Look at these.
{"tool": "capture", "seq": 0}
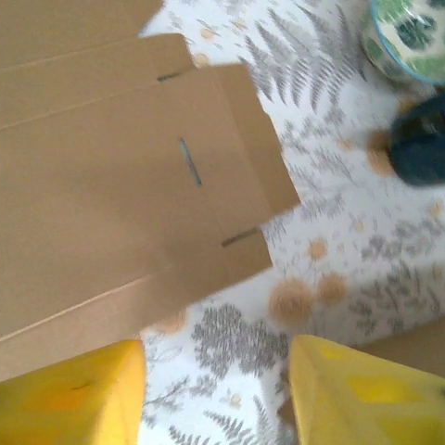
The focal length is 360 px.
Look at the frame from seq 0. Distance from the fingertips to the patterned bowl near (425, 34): 40 cm.
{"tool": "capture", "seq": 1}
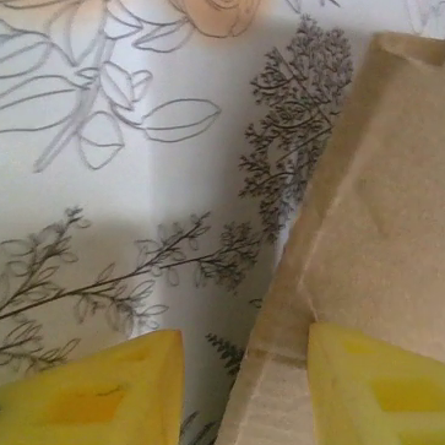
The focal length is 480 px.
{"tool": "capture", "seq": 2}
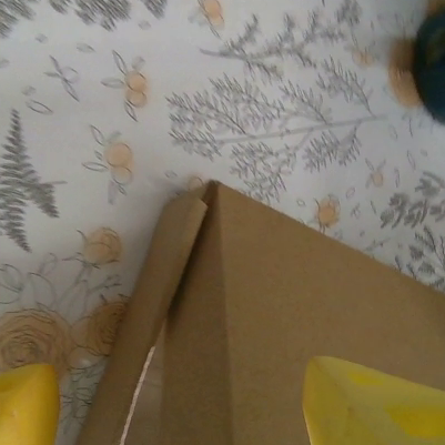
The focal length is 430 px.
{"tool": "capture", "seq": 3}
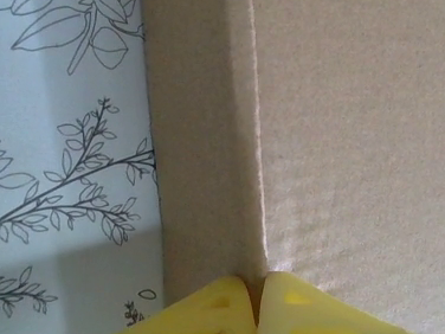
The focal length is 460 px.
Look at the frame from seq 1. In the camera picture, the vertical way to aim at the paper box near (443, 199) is up.
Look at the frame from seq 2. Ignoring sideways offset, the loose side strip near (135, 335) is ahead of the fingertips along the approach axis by 8 cm.
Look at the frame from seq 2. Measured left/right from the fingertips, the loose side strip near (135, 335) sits 2 cm left.
